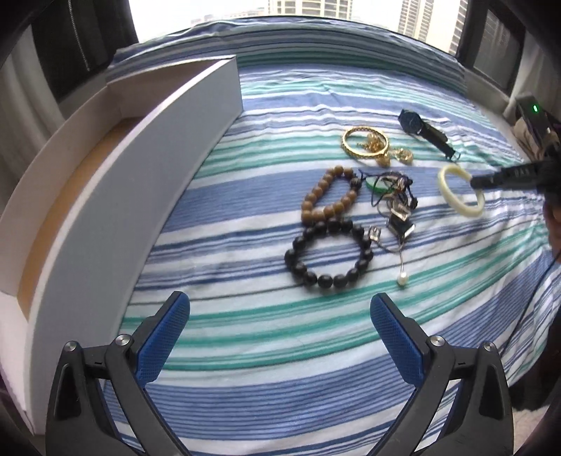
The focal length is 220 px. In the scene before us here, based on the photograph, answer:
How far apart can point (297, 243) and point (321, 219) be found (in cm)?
3.5

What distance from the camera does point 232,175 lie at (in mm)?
232

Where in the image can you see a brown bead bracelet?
[316,200]

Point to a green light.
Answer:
[535,109]

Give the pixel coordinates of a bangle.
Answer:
[365,144]

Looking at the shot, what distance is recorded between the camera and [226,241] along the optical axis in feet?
0.63

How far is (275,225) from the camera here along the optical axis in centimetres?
20.0

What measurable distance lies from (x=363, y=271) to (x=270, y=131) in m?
0.21

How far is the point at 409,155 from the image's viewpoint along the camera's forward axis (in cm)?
24.4

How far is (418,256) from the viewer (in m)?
0.18

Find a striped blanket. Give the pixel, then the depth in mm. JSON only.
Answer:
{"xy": [281, 333], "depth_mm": 154}

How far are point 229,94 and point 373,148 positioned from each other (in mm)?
207

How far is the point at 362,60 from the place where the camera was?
42.0 centimetres

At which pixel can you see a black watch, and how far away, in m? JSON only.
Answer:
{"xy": [421, 132], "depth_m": 0.261}

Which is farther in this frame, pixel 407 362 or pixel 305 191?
pixel 305 191

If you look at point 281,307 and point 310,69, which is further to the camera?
point 310,69

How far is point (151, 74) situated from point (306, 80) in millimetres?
300

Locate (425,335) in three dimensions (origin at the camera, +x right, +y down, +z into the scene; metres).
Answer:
(0.060, 0.042, 0.065)

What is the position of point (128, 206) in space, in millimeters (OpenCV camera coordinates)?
(-125, -21, 147)

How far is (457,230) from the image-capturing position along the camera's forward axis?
19.4 cm

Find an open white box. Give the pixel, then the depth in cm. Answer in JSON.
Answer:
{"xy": [105, 182], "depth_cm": 11.7}

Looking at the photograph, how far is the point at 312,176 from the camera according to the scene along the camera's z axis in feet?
0.76

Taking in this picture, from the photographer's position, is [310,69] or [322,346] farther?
[310,69]
